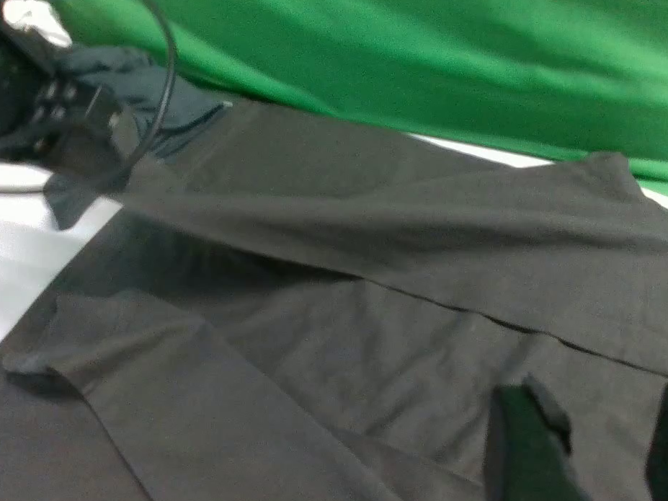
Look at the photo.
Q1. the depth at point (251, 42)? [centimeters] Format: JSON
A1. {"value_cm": 63.5}

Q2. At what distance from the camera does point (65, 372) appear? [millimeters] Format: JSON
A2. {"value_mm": 461}

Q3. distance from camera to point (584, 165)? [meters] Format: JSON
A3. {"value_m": 0.544}

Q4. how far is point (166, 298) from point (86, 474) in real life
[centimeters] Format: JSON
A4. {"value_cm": 14.4}

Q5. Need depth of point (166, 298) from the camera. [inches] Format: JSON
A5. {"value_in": 20.1}

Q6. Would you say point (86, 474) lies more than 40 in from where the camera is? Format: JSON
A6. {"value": false}

